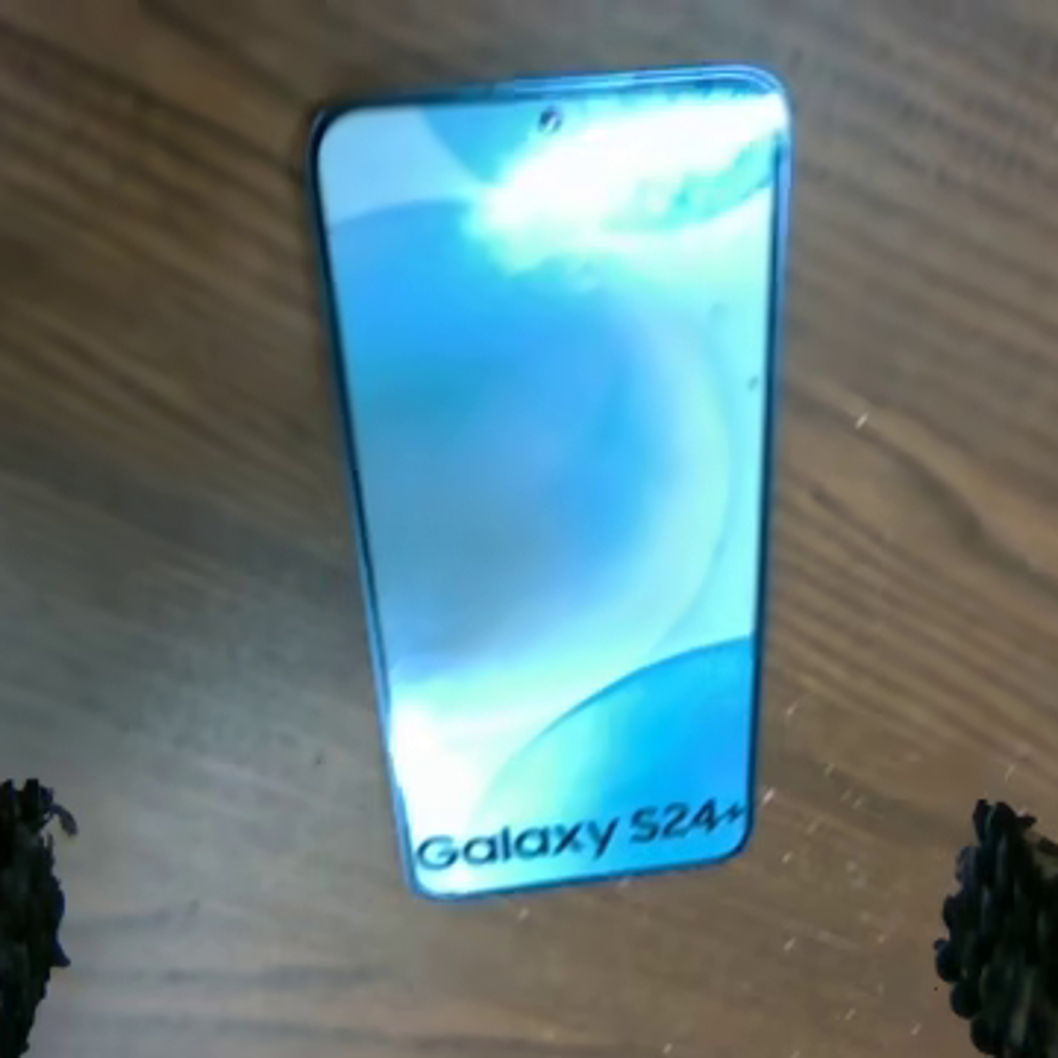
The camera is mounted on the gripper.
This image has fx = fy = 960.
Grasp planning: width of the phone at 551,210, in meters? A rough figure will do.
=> Approximately 0.07 meters.
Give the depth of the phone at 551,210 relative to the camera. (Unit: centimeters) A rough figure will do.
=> Approximately 15 centimeters.
